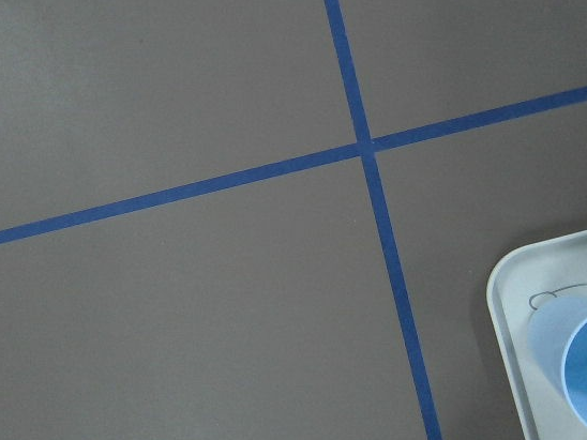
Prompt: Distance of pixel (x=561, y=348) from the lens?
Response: Approx. 27.0 cm.

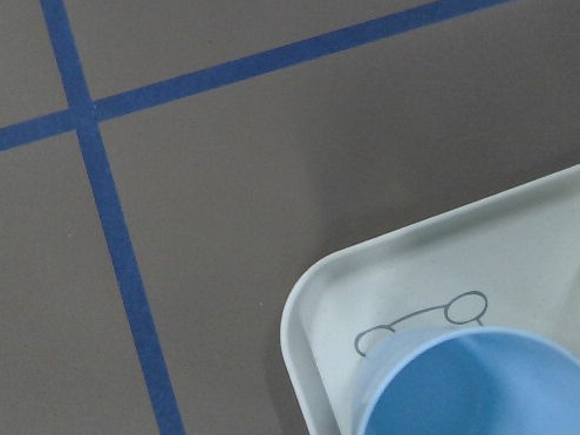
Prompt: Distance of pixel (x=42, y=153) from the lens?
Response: Approx. 23.9 cm.

